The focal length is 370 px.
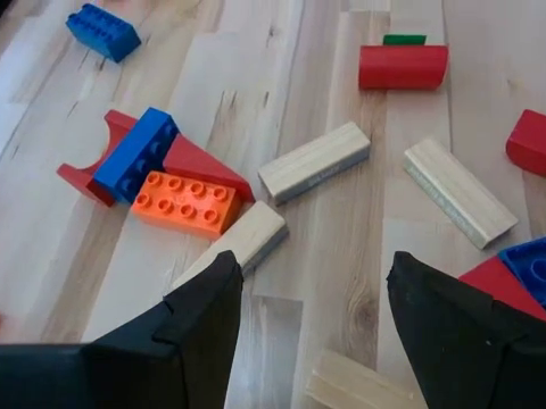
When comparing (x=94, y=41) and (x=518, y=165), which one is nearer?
(x=518, y=165)

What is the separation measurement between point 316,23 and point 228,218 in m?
0.208

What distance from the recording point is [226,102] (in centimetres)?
30.0

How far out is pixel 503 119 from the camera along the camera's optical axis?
0.257 m

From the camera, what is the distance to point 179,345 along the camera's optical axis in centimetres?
5.9

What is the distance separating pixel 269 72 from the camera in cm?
31.0

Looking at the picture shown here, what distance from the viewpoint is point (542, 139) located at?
22.3 cm

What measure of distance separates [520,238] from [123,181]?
0.251m

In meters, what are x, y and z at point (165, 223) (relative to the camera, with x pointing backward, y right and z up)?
(-0.243, -0.070, -0.012)

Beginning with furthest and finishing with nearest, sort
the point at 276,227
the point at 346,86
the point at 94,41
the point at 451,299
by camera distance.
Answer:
the point at 94,41
the point at 346,86
the point at 276,227
the point at 451,299

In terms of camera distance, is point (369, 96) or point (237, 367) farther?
point (369, 96)

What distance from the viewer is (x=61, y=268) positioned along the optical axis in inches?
9.87

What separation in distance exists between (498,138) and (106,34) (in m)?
0.333

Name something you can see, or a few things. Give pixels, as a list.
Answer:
- tan block (237,244)

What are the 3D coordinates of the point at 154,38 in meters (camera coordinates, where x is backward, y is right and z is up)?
(-0.351, -0.113, 0.158)

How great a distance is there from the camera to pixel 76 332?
0.228 meters

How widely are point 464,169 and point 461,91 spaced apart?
0.082m

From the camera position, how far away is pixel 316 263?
0.228 metres
